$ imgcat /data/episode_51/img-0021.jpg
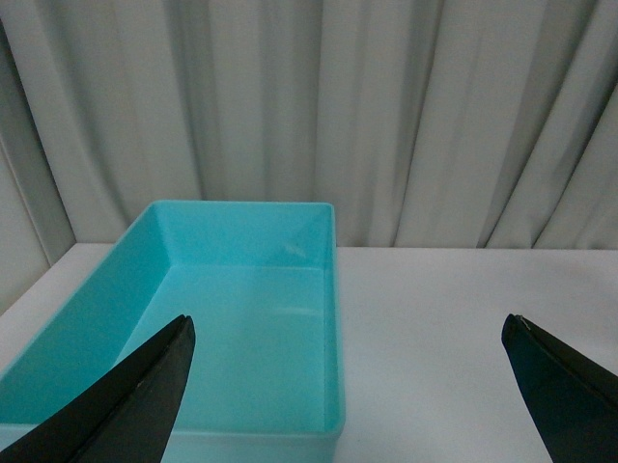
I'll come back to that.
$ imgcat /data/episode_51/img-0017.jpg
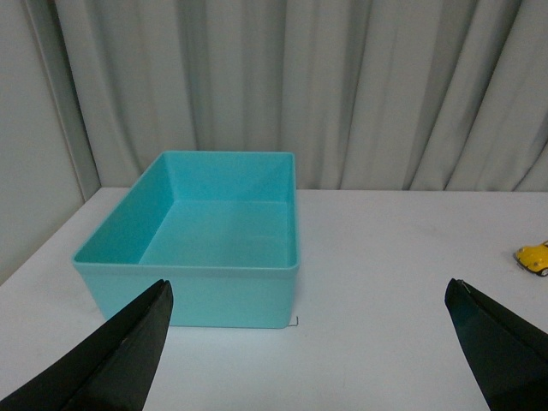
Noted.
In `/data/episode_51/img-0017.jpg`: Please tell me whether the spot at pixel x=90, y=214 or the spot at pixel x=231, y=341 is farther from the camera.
the spot at pixel x=90, y=214

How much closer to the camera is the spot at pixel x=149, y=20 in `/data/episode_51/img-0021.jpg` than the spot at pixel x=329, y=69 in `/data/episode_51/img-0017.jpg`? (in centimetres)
13.5 centimeters

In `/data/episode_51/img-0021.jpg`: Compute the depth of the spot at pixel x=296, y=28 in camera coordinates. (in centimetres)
43.7 centimeters

